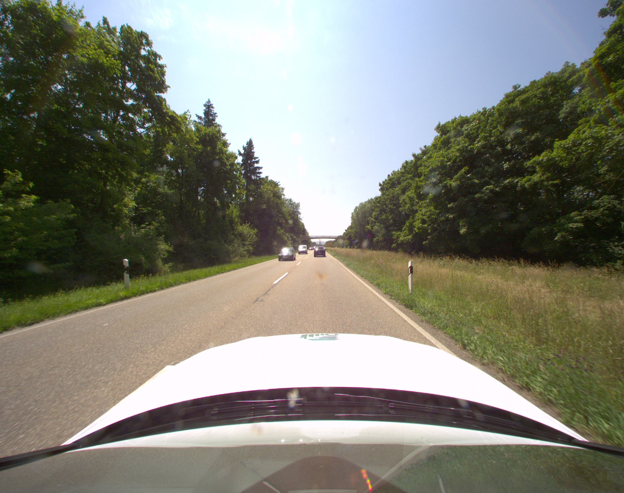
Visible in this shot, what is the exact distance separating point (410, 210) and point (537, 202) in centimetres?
1972

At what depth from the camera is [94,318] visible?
5144mm

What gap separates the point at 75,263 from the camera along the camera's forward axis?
35.4 feet

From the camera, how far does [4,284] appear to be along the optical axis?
27.4ft

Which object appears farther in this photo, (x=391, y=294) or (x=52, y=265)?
(x=52, y=265)

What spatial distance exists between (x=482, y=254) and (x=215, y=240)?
1207 inches

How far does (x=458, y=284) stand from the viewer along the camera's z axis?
830cm

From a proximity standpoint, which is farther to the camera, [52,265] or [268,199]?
[268,199]

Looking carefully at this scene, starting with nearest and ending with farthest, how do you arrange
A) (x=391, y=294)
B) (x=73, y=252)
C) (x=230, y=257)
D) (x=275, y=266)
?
(x=391, y=294), (x=73, y=252), (x=275, y=266), (x=230, y=257)

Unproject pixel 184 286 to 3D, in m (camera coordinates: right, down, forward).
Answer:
(-5.36, 1.66, 9.46)

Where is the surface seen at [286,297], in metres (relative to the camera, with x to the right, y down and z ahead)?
(-0.92, 1.57, 7.13)

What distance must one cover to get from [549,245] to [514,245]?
35.9ft

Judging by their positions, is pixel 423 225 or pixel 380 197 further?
pixel 380 197

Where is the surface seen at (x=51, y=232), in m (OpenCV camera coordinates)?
(-9.83, -0.45, 8.68)

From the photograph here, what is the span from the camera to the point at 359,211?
64.2 m

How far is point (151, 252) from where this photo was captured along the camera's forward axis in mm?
13358

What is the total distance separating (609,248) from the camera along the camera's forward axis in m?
12.4

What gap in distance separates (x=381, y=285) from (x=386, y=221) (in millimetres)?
36775

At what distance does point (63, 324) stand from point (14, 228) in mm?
6070

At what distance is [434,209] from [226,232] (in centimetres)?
2633

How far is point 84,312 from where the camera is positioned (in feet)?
18.5

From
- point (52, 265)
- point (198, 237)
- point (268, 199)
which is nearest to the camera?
point (52, 265)

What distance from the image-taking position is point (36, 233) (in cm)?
832
